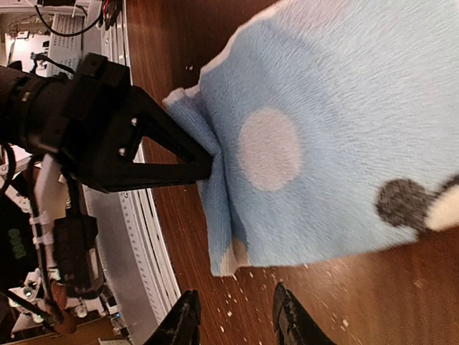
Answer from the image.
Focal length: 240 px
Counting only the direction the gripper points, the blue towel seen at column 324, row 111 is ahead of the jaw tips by 4.4 cm.
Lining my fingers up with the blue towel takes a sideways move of 4.0 cm right.
